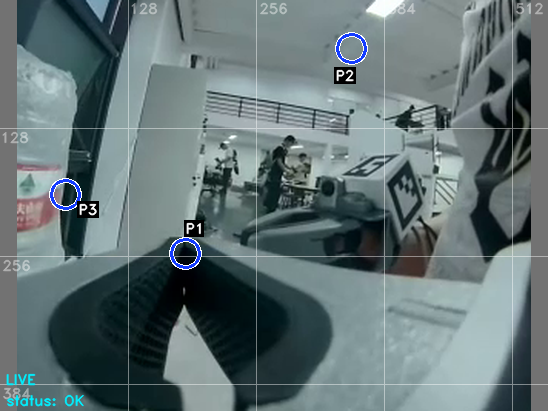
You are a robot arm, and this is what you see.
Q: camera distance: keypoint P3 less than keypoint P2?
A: Yes.
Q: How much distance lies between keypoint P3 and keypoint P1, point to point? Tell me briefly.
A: Estimated: 5.8ft.
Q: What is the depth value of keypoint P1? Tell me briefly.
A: Around 0.3ft.
